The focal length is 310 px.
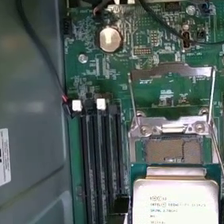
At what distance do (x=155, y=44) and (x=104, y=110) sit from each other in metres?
0.071

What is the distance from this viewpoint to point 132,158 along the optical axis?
272mm

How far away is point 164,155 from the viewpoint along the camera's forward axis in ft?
0.872

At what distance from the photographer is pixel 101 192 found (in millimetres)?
277

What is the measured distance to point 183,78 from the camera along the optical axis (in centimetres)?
26.3

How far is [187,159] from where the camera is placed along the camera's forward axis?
0.859 ft

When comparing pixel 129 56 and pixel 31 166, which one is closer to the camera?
pixel 31 166

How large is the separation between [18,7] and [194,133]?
161 mm

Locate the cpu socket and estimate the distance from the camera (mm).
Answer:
(174, 146), 263 mm

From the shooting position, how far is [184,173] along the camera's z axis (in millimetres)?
145

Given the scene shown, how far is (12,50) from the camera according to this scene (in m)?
0.194

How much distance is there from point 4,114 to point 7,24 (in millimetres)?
52

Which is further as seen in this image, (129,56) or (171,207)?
(129,56)

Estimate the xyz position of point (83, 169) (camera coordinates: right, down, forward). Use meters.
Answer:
(-0.024, 0.050, 0.277)

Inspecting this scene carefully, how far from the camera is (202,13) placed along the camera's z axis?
0.257 m

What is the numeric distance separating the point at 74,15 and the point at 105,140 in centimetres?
11.1

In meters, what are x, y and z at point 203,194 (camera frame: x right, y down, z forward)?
(0.041, 0.037, 0.135)

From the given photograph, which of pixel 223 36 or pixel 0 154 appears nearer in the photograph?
pixel 0 154
